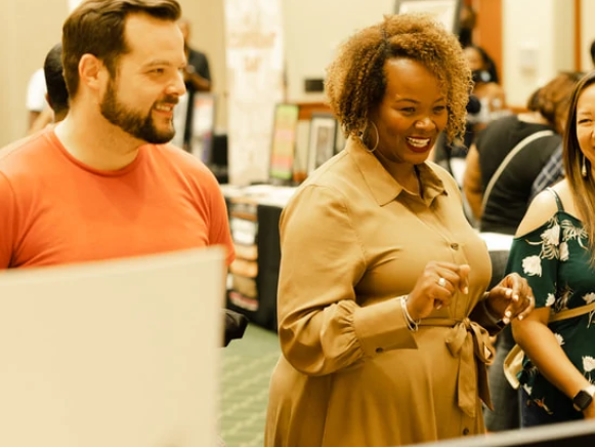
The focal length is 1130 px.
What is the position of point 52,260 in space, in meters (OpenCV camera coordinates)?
(-0.43, 0.07, 2.01)

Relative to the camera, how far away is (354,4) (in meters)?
11.4

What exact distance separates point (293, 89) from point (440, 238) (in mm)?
9670

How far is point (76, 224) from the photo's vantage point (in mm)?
2038

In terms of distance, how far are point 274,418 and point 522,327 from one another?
0.63 m

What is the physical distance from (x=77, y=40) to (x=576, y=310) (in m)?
1.24

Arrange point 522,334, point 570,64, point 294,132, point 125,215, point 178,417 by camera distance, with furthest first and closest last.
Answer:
point 570,64 > point 294,132 > point 522,334 > point 125,215 > point 178,417

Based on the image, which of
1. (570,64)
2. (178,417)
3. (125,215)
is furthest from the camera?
(570,64)

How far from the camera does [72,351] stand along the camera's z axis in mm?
1040

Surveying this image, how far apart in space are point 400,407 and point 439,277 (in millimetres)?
346

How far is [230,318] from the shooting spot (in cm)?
235

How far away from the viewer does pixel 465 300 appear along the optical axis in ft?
7.53

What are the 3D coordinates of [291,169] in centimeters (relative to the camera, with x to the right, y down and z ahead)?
(-4, -34, 714)

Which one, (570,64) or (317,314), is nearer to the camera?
(317,314)

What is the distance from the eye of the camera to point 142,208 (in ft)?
7.01

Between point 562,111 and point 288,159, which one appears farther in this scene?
point 288,159

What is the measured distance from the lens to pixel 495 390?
3.88 m

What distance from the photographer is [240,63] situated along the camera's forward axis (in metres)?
7.28

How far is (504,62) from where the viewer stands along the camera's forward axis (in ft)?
34.8

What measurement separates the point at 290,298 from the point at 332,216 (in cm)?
18

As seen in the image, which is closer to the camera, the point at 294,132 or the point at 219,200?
the point at 219,200

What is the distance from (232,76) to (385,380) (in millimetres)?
5370

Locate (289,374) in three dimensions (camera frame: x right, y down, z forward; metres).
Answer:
(-0.02, 0.30, 2.28)
